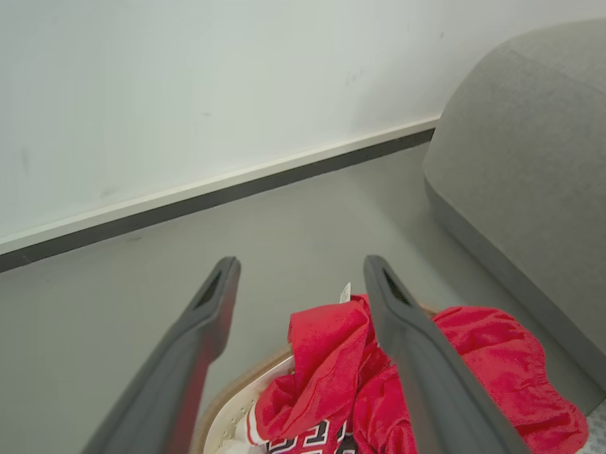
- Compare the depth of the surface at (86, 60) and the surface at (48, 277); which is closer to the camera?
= surface at (86, 60)
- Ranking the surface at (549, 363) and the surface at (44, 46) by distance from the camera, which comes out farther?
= surface at (549, 363)
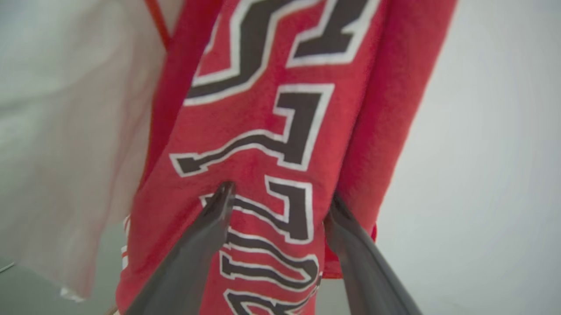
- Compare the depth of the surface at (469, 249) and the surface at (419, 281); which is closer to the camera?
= surface at (469, 249)
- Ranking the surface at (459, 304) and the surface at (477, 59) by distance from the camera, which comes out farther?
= surface at (459, 304)
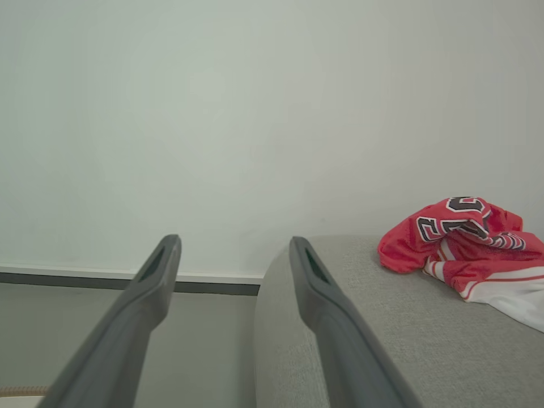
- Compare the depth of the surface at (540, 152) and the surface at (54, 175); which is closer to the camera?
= surface at (54, 175)
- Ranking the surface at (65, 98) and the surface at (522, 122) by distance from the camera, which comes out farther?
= surface at (522, 122)
